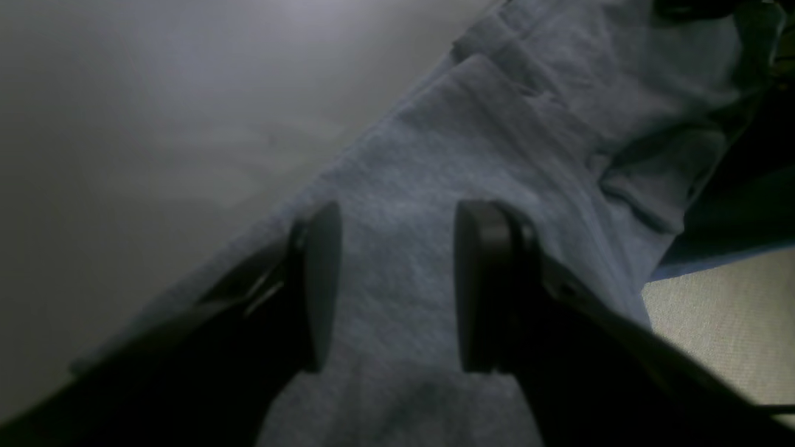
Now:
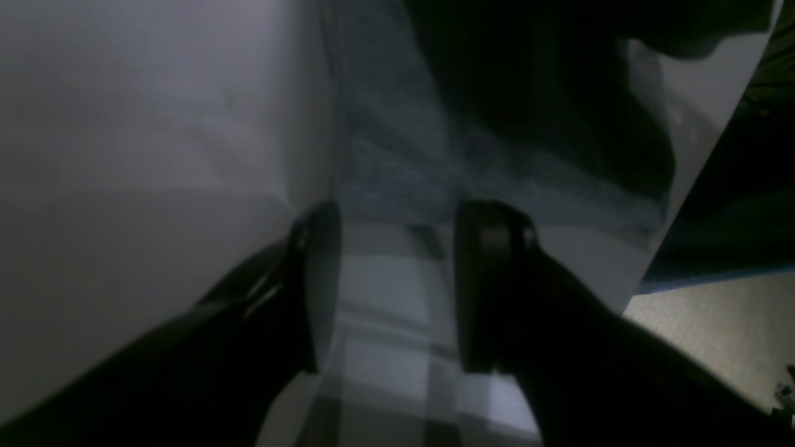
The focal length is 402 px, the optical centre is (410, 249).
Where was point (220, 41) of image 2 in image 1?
[265, 100]
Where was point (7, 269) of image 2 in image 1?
[130, 288]
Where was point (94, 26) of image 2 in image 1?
[173, 99]
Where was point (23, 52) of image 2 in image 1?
[126, 126]
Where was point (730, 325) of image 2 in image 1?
[769, 302]
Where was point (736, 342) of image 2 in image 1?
[776, 319]
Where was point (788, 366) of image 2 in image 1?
out of view
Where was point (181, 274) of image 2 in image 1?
hidden
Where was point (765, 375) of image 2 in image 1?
out of view
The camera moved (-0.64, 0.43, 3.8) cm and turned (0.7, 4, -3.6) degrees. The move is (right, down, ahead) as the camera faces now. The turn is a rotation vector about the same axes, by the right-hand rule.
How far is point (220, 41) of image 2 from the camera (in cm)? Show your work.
Match in image 1: (265, 100)
Lens distortion: small
Without the rotation = (265, 100) rotated by (-0.7, -4, 3.6) degrees = (243, 92)
Shift in y = 92 - 41 = 51 px
Pixels from centre = 92 - 249 = -157 px
Depth = (focal length * move down - pixels from centre * move ahead) / shift = (402 * 0.43 - (-157) * 3.8) / 51 = (172.86 - (-596.6)) / 51 = 769.46 / 51 = 15.1 cm
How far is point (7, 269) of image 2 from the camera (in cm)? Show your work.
Match in image 1: (130, 288)
Lens distortion: small
Without the rotation = (130, 288) rotated by (-0.7, -4, 3.6) degrees = (84, 276)
Shift in x = 84 - 7 = 77 px
Pixels from centre = 84 - 410 = -326 px
Depth = (focal length * move right - pixels from centre * move ahead) / shift = (402 * (-0.64) - (-326) * 3.8) / 77 = (-257.28 - (-1238.8)) / 77 = 981.52 / 77 = 12.7 cm
